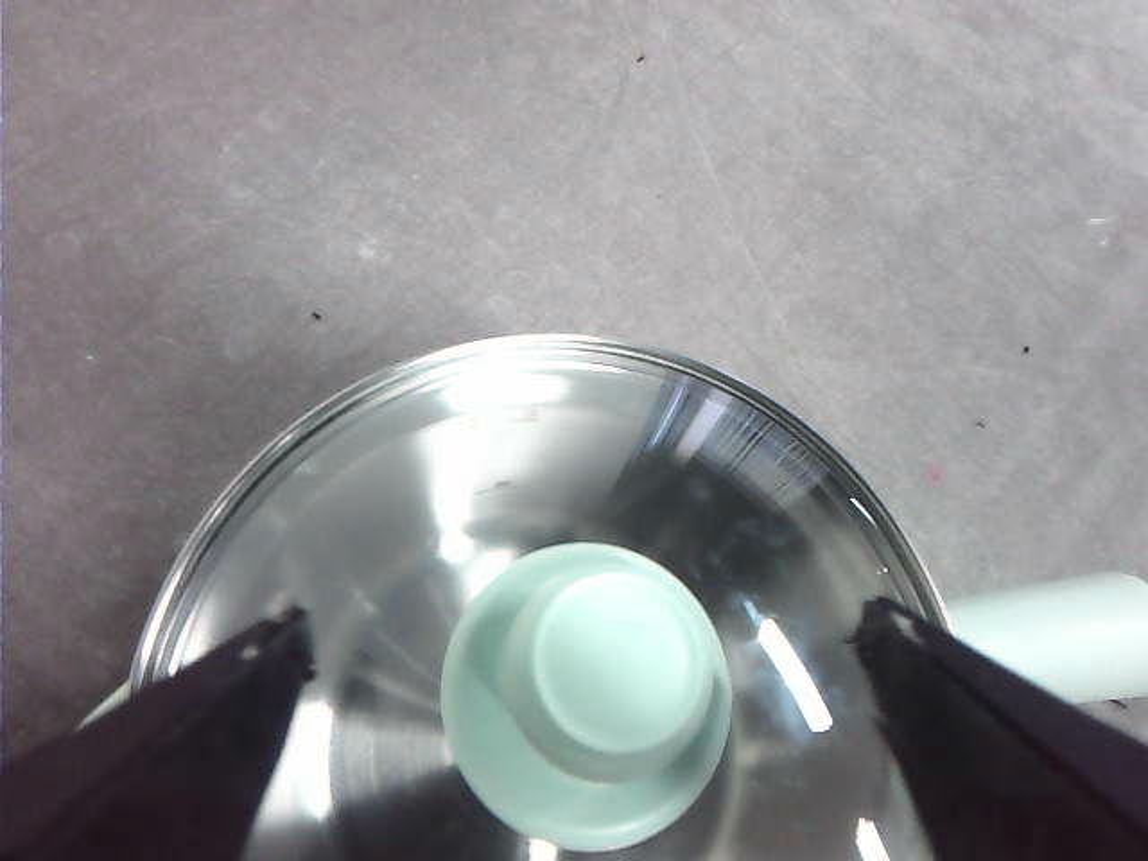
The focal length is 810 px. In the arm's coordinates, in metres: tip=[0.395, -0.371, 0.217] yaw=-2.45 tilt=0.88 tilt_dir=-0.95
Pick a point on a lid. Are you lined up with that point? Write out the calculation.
Lid: pixel (720, 539)
Where the gripper would land, going straight down: (594, 626)
Error right in the picture ≈ 0.034 m
Error up in the picture ≈ 0.036 m
Picture right, in the arm's axes = (cos(yaw), sin(yaw)) = (cos(-2.45), sin(-2.45)) = (-0.770, -0.638)
Picture up, in the arm's axes = (-sin(yaw), cos(yaw)) = (0.638, -0.770)
Move = error right × picture right + error up × picture up = 0.034 × (-0.770, -0.638) + 0.036 × (0.638, -0.770) = (-0.003, -0.049) m
Goal = tip + move = (0.395, -0.371) + (-0.003, -0.049) = (0.392, -0.420) m
Distance to move = √((-0.003)² + (-0.049)²) = 0.049 m
Lined up (within 0.02 m)? 0.049 ≥ 0.02, so no
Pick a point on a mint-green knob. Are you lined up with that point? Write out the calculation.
Mint-green knob: pixel (587, 680)
Where the gripper would land, going straight down: (594, 626)
Error right in the picture ≈ -0.001 m
Error up in the picture ≈ -0.008 m
Picture right, in the arm's axes = (cos(yaw), sin(yaw)) = (cos(-2.45), sin(-2.45)) = (-0.770, -0.638)
Picture up, in the arm's axes = (-sin(yaw), cos(yaw)) = (0.638, -0.770)
Move = error right × picture right + error up × picture up = -0.001 × (-0.770, -0.638) + (-0.008) × (0.638, -0.770) = (-0.004, 0.007) m
Goal = tip + move = (0.395, -0.371) + (-0.004, 0.007) = (0.391, -0.364) m
Distance to move = √((-0.004)² + 0.007²) = 0.008 m
Lined up (within 0.02 m)? 0.008 < 0.02, so yes
